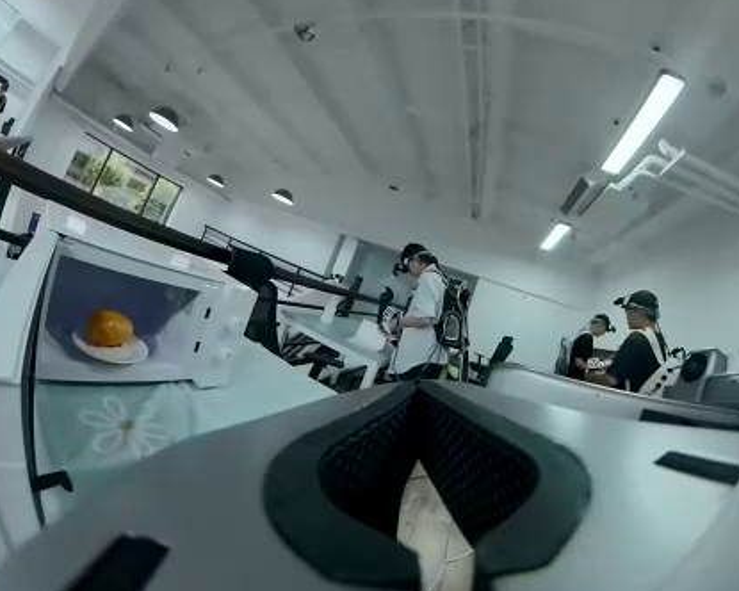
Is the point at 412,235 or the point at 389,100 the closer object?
the point at 389,100

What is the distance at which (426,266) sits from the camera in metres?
1.628

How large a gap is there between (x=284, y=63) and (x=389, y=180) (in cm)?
285.4

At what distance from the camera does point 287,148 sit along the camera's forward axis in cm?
497.4

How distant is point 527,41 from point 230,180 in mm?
6528

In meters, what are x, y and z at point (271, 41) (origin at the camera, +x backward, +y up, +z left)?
(-2.411, 3.031, 1.338)

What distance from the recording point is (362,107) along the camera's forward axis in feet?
10.687

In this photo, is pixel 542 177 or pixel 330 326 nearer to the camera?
pixel 330 326

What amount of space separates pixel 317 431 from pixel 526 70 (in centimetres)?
300.5

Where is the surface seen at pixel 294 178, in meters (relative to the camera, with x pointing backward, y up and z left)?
(-5.993, 2.714, 1.835)

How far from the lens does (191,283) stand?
49.8cm

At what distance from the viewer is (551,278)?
4.707 meters

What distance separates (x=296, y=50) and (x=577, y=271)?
20.319ft

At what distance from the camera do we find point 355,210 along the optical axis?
5681mm

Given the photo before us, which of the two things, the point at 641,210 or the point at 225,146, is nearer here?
the point at 641,210

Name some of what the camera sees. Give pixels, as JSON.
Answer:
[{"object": "white microwave", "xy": [121, 312]}]

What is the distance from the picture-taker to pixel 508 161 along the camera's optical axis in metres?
3.075

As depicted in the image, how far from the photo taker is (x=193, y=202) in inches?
224.69
